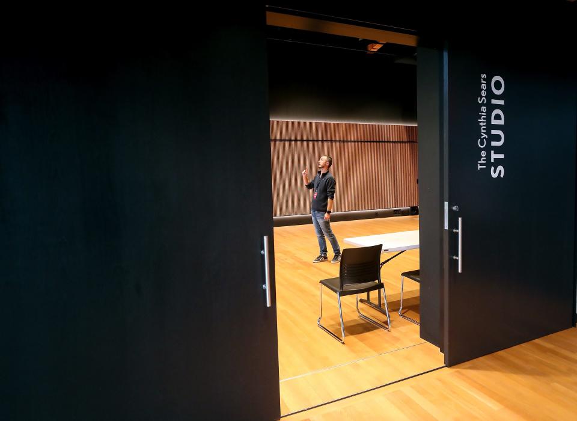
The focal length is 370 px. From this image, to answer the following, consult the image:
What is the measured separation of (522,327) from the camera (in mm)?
3336

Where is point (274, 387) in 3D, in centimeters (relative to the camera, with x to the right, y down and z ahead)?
(-8, 111, 233)

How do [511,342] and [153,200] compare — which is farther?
[511,342]

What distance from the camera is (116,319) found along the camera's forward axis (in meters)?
1.93

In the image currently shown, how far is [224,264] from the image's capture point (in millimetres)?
2162

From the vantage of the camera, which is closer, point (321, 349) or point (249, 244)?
point (249, 244)

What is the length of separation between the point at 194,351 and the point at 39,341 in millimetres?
756

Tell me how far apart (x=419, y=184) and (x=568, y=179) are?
4.73ft

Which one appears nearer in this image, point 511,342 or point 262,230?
point 262,230

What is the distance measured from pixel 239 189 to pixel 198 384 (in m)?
1.14

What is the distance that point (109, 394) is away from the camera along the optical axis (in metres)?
1.93

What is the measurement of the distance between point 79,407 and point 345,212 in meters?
10.0

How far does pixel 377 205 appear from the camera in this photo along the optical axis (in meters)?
11.9

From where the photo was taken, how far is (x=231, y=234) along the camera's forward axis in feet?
7.13

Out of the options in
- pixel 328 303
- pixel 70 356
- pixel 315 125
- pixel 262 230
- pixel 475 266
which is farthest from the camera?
pixel 315 125

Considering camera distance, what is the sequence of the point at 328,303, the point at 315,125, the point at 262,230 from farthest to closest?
the point at 315,125, the point at 328,303, the point at 262,230

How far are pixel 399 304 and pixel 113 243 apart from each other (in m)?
3.47

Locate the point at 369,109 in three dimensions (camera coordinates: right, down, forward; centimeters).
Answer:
(239, -297, 1090)

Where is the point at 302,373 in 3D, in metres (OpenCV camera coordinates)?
(0.11, 1.29, 2.95)

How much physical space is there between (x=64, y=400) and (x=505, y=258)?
331 cm

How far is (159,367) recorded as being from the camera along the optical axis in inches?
80.3

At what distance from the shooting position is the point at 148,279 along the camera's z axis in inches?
78.4

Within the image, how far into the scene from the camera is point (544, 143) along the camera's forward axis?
3.33 metres
